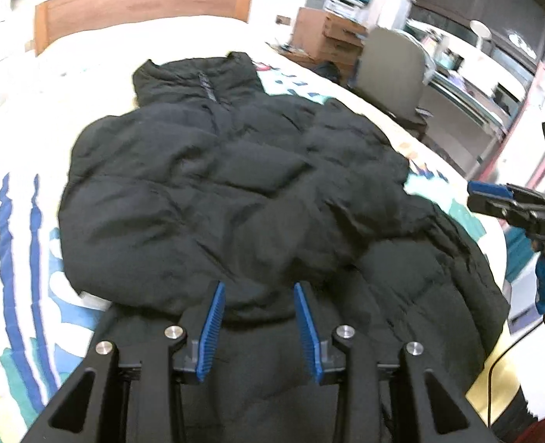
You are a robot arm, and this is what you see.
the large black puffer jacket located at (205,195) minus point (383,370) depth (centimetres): 13.4
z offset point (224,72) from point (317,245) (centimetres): 26.6
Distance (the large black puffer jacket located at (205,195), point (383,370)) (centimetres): 17.9
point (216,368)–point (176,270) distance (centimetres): 8.6
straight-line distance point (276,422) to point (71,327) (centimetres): 23.2
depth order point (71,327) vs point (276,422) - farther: point (71,327)
